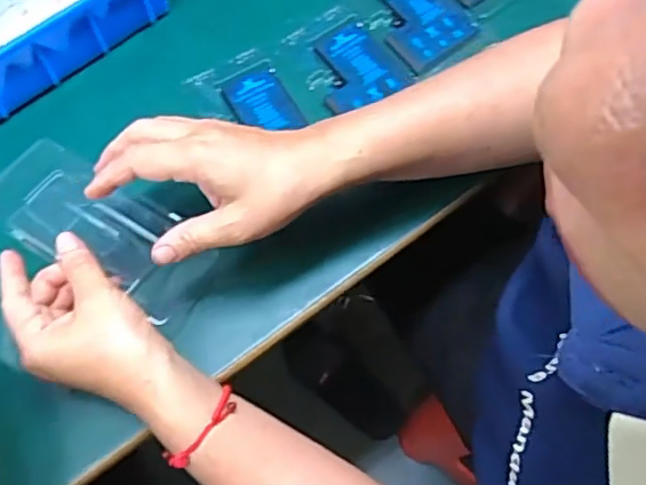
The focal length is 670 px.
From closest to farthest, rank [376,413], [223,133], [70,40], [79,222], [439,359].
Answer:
[223,133], [79,222], [70,40], [439,359], [376,413]

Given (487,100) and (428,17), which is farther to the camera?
(428,17)

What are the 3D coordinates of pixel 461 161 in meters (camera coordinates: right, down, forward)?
(0.090, -0.053, 0.442)

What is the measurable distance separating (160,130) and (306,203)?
0.10 m

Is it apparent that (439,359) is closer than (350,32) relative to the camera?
No

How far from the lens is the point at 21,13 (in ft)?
1.78

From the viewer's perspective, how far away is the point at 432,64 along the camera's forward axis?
21.08 inches

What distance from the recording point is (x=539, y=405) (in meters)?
0.29

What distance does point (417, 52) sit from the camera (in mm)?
540

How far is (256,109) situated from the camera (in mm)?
522

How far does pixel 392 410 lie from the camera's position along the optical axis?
1.13 m

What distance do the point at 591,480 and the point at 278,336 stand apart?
259 millimetres

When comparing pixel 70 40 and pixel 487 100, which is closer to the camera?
pixel 487 100

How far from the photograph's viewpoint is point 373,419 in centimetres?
112.8

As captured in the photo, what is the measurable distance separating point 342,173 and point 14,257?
227 millimetres

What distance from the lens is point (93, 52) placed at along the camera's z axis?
53.6cm

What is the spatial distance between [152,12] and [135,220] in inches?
7.28

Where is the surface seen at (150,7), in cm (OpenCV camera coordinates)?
(-14.2, -19.4, 54.1)

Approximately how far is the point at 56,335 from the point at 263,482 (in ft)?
0.50

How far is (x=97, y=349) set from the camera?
1.299 feet

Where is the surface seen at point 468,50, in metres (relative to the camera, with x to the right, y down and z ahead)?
(0.117, -0.154, 0.539)

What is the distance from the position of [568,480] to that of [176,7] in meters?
0.48

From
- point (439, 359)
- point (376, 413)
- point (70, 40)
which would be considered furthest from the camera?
point (376, 413)
